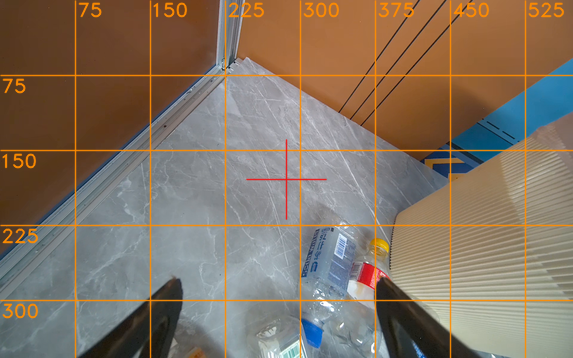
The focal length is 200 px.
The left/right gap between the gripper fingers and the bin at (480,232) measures 26 centimetres right.
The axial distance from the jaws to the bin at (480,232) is 13 centimetres.
